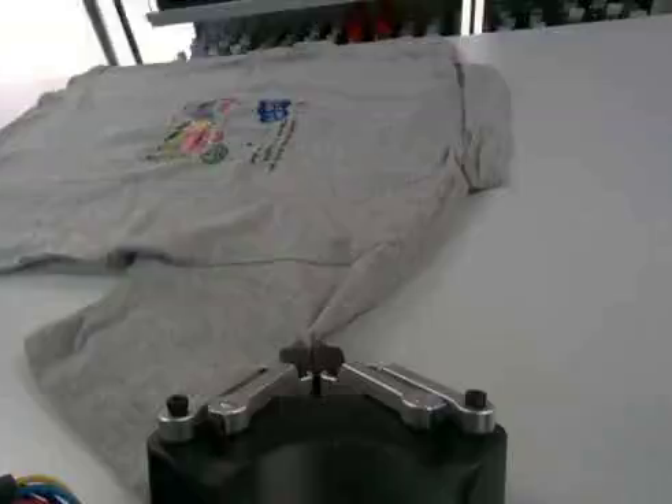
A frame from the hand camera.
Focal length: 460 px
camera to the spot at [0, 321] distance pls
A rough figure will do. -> 25 centimetres.
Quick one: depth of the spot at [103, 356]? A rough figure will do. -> 22 centimetres.
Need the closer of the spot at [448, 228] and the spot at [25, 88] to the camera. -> The spot at [448, 228].
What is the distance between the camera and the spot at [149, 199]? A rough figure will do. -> 33 centimetres.
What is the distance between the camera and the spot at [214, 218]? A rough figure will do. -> 31 centimetres.
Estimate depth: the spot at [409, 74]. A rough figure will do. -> 44 centimetres.
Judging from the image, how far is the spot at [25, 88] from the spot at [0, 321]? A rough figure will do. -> 47 centimetres.
